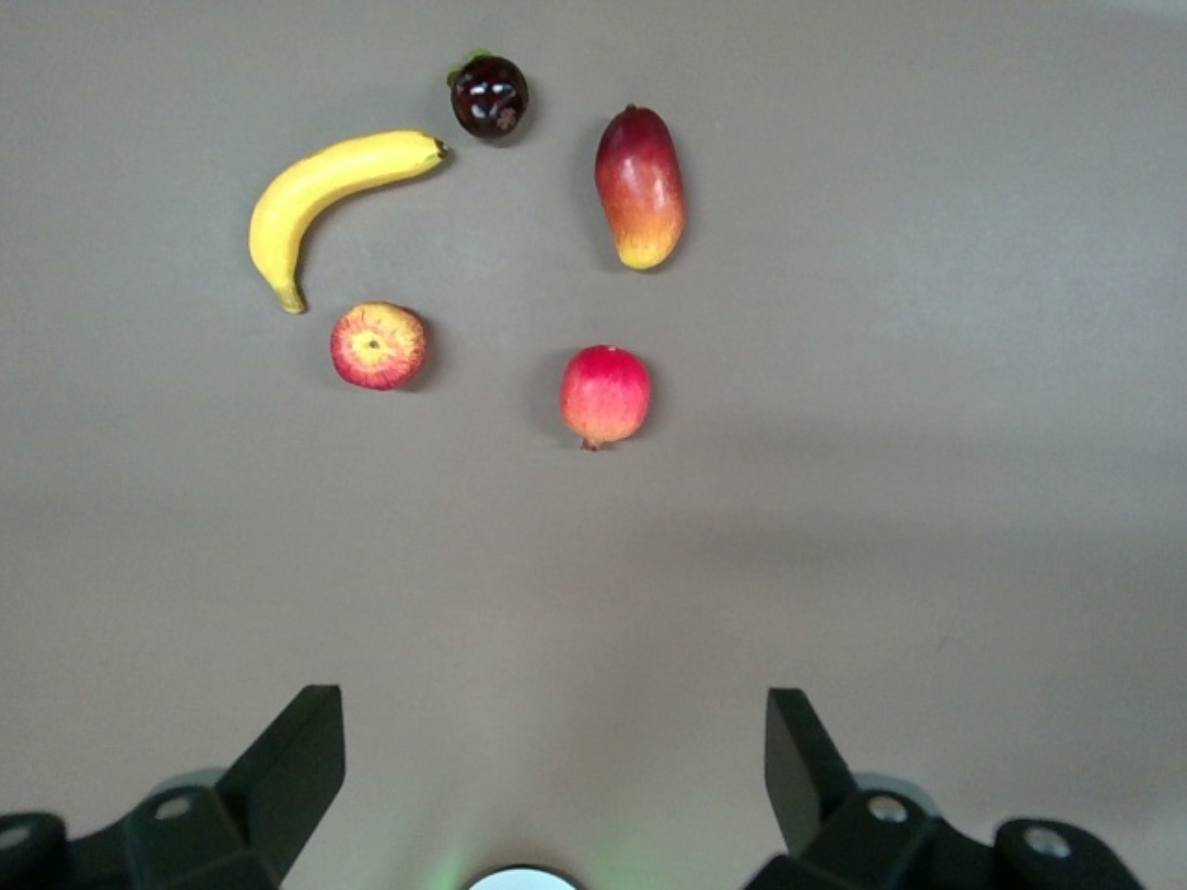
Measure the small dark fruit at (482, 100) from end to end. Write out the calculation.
Real size: about 6.0 cm
Opposite edges: (459, 124), (516, 67)
Size in pixels = sqrt((516 - 459)^2 + (124 - 67)^2) = 81 px
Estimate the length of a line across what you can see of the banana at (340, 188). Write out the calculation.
Real size: about 15.8 cm
Opposite edges: (261, 275), (393, 131)
Size in pixels = sqrt((393 - 261)^2 + (275 - 131)^2) = 195 px
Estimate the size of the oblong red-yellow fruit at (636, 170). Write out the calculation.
Real size: about 11.9 cm
Opposite edges: (621, 111), (660, 264)
Size in pixels = sqrt((660 - 621)^2 + (264 - 111)^2) = 158 px
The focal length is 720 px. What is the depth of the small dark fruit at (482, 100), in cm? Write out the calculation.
Depth = focal length * real size / size in pixels = 720 * 6.0 / 81 = 53.3 cm
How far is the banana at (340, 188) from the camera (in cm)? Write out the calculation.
Depth = focal length * real size / size in pixels = 720 * 15.8 / 195 = 58.3 cm
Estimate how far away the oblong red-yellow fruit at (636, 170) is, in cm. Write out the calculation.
Depth = focal length * real size / size in pixels = 720 * 11.9 / 158 = 54.2 cm
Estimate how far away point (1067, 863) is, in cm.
9.1
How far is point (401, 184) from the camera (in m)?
0.603
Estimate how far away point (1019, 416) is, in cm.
64.1
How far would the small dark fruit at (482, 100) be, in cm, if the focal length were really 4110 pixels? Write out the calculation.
Depth = focal length * real size / size in pixels = 4110 * 6.0 / 81 = 304.4 cm
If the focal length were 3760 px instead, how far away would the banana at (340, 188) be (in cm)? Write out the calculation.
Depth = focal length * real size / size in pixels = 3760 * 15.8 / 195 = 304.7 cm
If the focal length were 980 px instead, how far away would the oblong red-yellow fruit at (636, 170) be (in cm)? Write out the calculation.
Depth = focal length * real size / size in pixels = 980 * 11.9 / 158 = 73.8 cm
